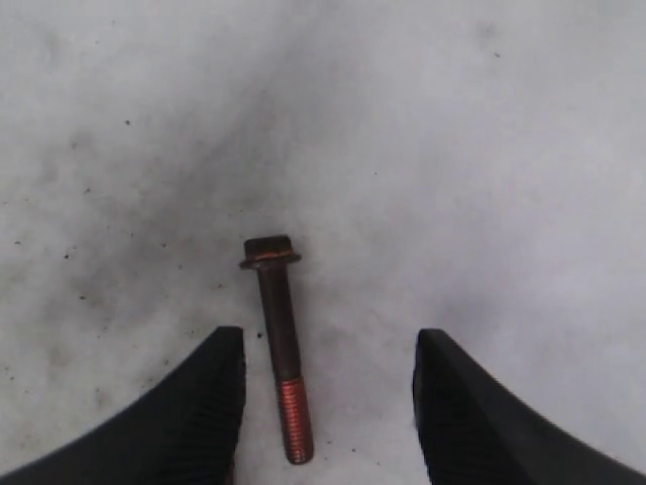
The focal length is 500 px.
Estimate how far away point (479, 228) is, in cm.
18.8
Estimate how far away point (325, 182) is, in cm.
17.9
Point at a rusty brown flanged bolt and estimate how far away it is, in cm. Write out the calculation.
Pixel: (278, 337)
Edges: (268, 237), (283, 448)
Apparent size = √((283 − 268)² + (448 − 237)²) = 212 px
Real size ≈ 6.9 cm
Distance = focal length × real size ÷ apparent size = 500 × 6.9 ÷ 212 = 16.3 cm
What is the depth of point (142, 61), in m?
0.171
